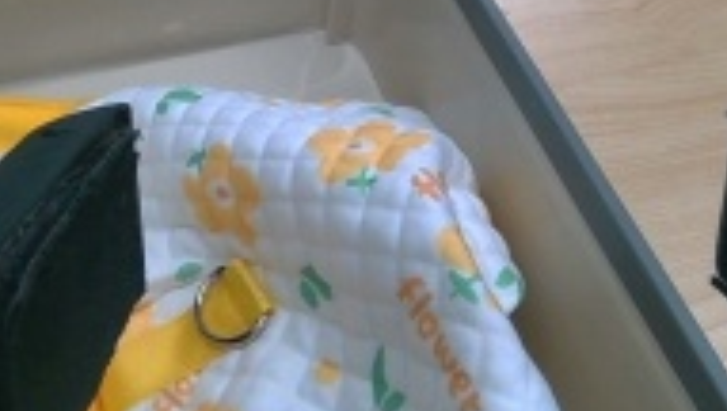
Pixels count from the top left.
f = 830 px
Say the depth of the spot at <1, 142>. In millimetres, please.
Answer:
262 mm or so.
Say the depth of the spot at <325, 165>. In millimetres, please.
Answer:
206 mm or so.
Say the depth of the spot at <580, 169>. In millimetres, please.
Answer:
210 mm or so.
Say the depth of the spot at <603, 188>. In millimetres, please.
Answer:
205 mm or so.
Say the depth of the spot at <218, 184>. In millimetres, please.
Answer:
226 mm or so.
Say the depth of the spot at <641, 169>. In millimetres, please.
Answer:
327 mm or so.
